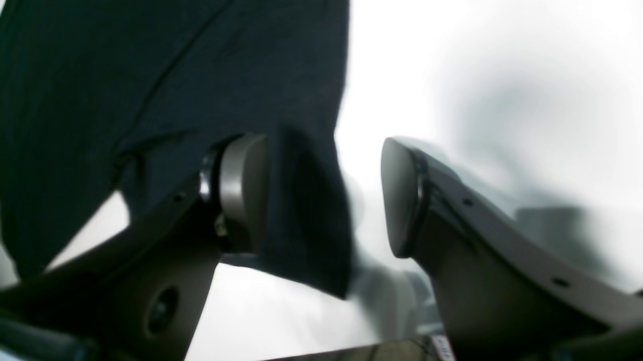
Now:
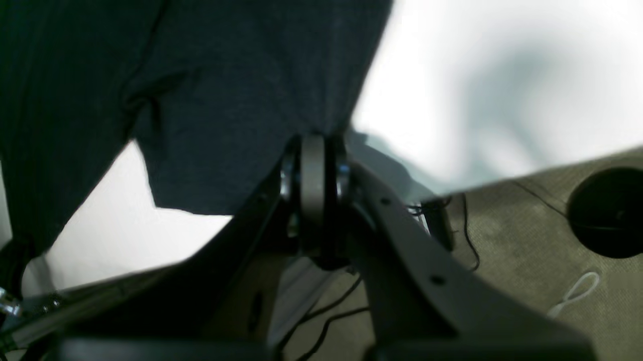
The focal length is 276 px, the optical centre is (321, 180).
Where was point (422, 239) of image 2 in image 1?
on the gripper
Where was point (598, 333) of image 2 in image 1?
out of view
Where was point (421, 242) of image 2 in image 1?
on the gripper
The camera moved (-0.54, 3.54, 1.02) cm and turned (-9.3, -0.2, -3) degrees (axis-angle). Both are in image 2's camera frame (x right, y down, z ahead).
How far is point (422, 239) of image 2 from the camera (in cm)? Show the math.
Same point in image 1: it moves with the camera, so can't triangulate
Depth ≈ 6.8 cm
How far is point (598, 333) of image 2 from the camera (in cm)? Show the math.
Same point in image 1: out of view, so can't triangulate
Depth ≈ 68.2 cm
